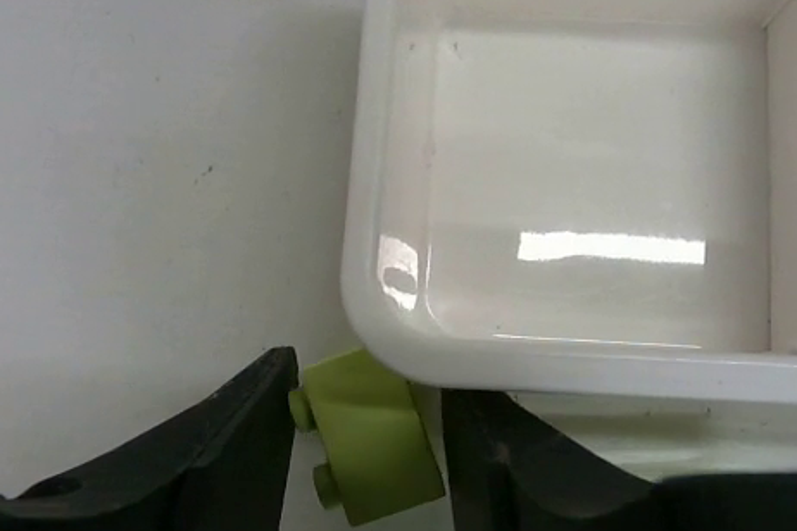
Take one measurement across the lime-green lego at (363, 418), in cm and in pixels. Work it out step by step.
Real size ≈ 3.2 cm
Opposite edges: (343, 355), (394, 512)
Apparent size = √((394 - 343)² + (512 - 355)²) = 165 px
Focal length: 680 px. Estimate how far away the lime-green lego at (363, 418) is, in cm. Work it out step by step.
Distance from the camera = focal length · real size / apparent size = 680 · 3.2 / 165 = 13.2 cm
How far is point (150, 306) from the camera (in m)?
0.16
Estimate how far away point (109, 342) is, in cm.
16.1
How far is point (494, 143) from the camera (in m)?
0.16
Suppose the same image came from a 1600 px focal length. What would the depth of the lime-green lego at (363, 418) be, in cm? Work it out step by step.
Distance from the camera = focal length · real size / apparent size = 1600 · 3.2 / 165 = 31.0 cm
